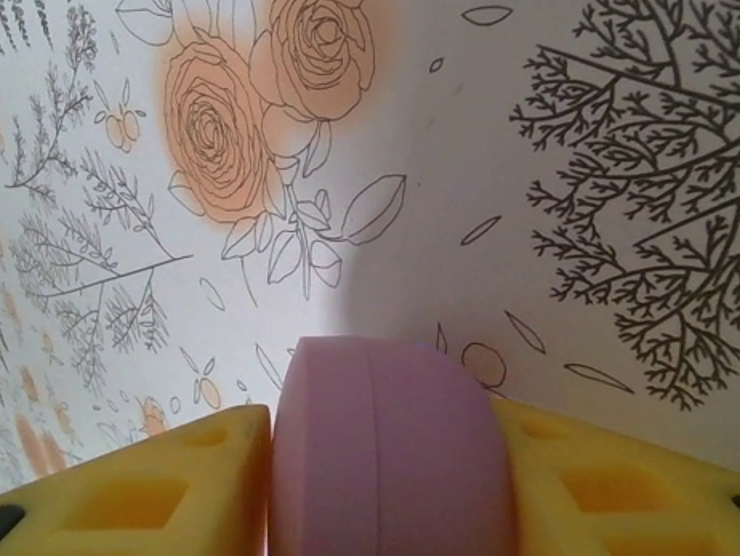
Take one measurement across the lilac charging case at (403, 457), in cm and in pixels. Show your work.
Actual size ≈ 2.8 cm
Endpoints: (274, 457), (506, 457)
Apparent size = 506 − 274 = 232 px
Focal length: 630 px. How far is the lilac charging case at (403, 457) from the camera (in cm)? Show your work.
Distance from the camera = focal length × actual size ÷ apparent size = 630 × 2.8 ÷ 232 = 7.6 cm
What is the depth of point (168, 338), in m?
0.184
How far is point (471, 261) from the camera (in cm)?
10.0
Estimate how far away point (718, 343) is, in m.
0.077
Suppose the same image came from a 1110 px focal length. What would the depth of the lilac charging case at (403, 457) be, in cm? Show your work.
Distance from the camera = focal length × actual size ÷ apparent size = 1110 × 2.8 ÷ 232 = 13.4 cm
